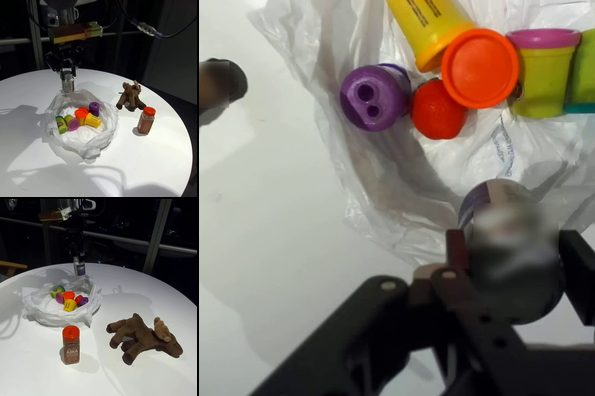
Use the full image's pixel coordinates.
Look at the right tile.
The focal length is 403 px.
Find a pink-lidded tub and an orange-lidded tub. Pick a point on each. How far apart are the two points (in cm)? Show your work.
Pink-lidded tub: pixel (542, 76), depth ≈ 27.2 cm
Orange-lidded tub: pixel (479, 69), depth ≈ 26.8 cm
Offset across the image ≈ 4.3 cm
Depth offset = 27.2 − 26.8 = 0.4 cm
Total distance = √(offset across the image² + depth offset²) = √(4.3² + 0.4²) = 4.3 cm
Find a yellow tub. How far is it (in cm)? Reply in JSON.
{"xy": [427, 24], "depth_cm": 26.9}
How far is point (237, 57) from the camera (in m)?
0.343
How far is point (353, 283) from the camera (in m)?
0.412
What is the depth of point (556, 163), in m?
0.330
